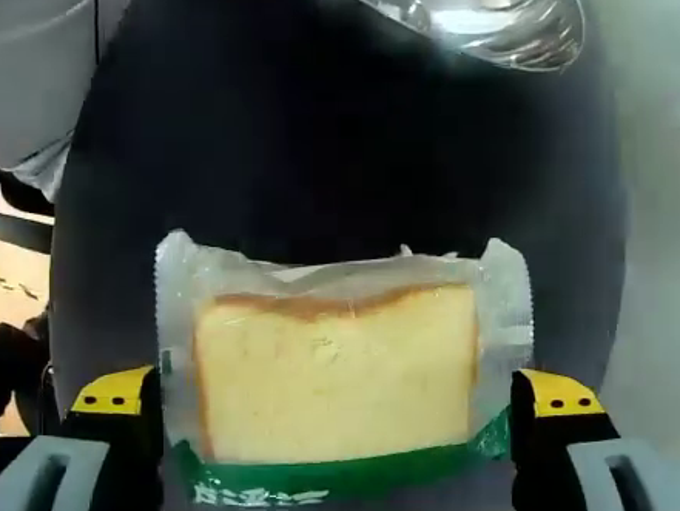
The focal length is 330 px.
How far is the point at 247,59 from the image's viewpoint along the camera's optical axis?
213 mm

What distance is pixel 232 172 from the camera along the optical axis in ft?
0.71

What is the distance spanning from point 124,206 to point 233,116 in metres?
0.11

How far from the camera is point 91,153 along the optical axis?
0.626 feet

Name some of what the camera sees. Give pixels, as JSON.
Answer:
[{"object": "dark round table", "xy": [329, 138]}]

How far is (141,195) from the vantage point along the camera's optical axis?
202mm

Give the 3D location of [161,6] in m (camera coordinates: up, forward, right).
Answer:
(0.216, 0.192, -0.158)

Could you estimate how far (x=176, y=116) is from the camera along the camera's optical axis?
8.04 inches

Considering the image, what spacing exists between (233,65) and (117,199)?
0.448ft

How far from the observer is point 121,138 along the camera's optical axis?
0.20m

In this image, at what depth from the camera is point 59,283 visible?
0.19 m

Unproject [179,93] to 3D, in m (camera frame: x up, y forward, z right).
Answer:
(0.121, 0.203, -0.122)

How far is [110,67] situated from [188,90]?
0.282ft

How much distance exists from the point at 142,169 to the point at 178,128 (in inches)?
1.58

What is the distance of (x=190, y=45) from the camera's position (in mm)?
201
